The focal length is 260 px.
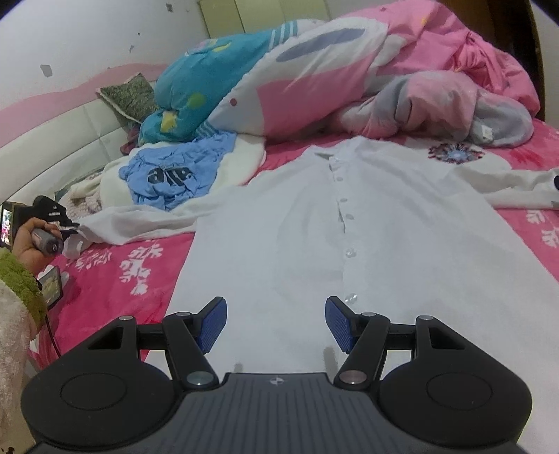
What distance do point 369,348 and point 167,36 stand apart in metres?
2.04

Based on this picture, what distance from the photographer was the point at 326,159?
500mm

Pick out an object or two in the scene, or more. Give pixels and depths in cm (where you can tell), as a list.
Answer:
- shirt [314, 245]: 28.5 cm
- cushion [130, 96]: 93.9 cm
- headboard [51, 147]
- crumpled T-shirt [174, 178]: 49.4 cm
- duvet [349, 76]: 51.1 cm
- bed [114, 280]: 31.3 cm

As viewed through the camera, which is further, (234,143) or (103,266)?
(234,143)

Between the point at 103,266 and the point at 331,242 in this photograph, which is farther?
the point at 103,266

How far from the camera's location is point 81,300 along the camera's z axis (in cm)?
29.6

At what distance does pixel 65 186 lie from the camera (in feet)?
2.41

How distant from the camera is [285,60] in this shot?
0.50m

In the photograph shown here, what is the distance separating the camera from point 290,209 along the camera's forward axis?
363 millimetres

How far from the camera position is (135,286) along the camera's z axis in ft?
0.98

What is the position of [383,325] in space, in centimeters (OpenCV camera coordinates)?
(3.6, 3.3, 8.0)

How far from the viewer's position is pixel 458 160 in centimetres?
39.3

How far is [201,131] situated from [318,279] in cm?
60.3

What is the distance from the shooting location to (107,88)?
88.2cm

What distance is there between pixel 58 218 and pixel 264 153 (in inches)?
18.93

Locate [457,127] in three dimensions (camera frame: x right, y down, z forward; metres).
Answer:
(0.369, -0.211, 0.424)

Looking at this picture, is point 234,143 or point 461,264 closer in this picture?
point 461,264

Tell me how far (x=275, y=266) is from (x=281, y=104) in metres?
0.44
